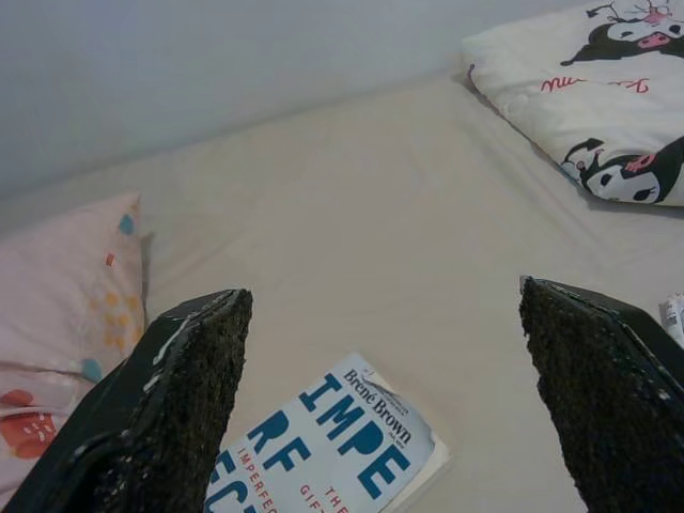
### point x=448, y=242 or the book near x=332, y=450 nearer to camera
The book near x=332, y=450.

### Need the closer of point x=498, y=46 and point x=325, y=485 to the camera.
Point x=325, y=485.

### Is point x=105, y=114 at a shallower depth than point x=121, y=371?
No.

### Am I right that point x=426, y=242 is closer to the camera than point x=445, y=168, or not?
Yes.

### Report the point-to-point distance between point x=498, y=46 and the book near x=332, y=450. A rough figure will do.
766 mm.

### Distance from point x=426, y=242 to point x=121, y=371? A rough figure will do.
522 mm.

